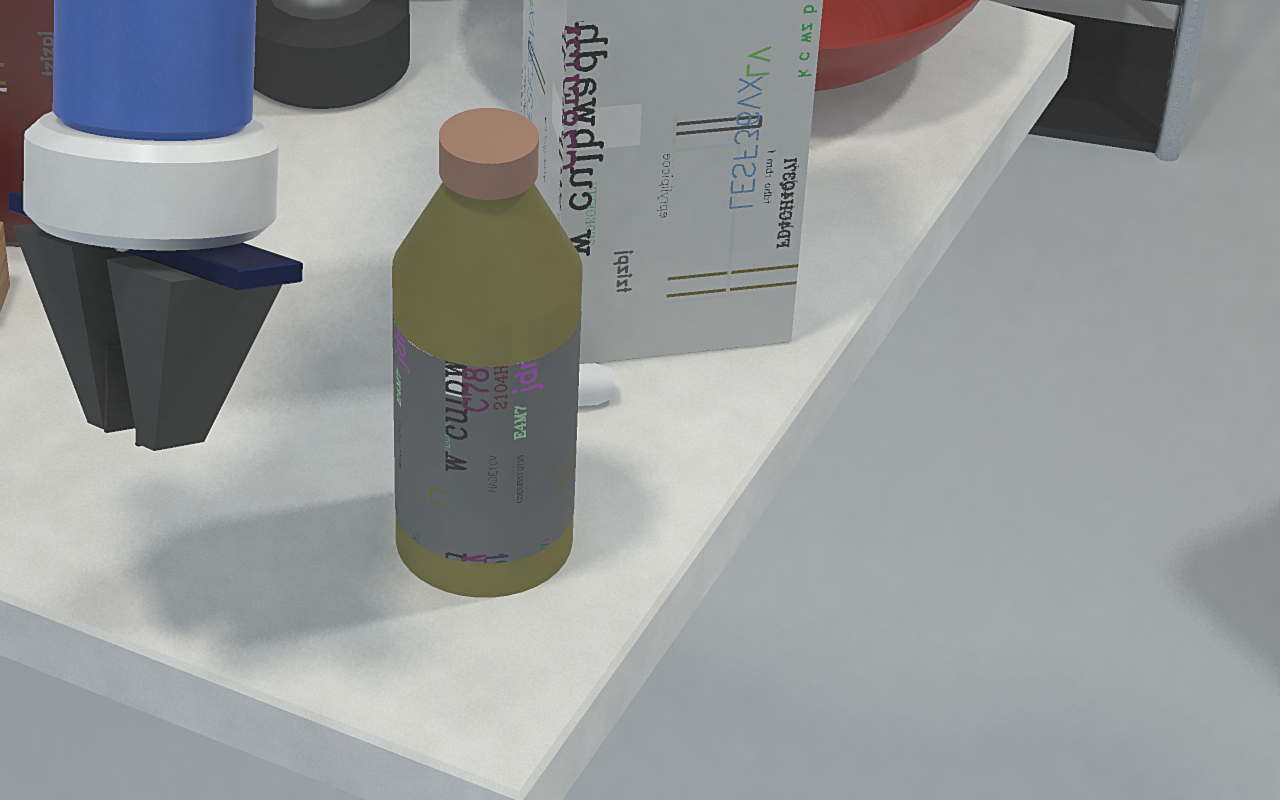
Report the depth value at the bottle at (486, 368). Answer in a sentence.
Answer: The bottle at (486, 368) has a depth from the camera of 35.6in.
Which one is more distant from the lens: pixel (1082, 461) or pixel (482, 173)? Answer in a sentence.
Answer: Of pixel (1082, 461) and pixel (482, 173), the more remote from the camera is pixel (1082, 461).
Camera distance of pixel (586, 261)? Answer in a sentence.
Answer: In camera coordinates, pixel (586, 261) has a depth of 40.7in.
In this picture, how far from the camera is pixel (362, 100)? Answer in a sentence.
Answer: In camera coordinates, pixel (362, 100) has a depth of 46.6in.
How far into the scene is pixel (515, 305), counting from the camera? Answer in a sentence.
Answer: Pixel (515, 305) appears at a camera distance of 35.2in.
